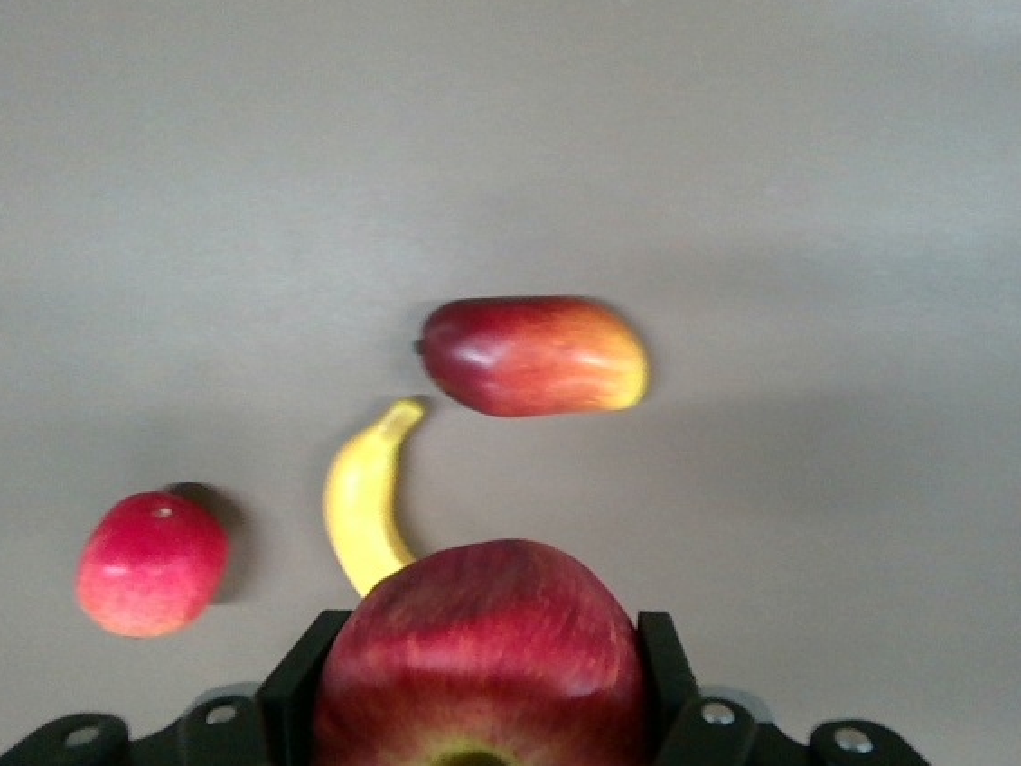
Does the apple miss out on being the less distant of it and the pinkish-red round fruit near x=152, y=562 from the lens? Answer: no
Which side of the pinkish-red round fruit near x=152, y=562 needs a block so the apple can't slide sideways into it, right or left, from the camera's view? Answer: right
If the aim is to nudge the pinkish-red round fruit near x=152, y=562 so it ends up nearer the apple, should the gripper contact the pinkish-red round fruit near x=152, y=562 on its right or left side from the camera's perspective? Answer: left
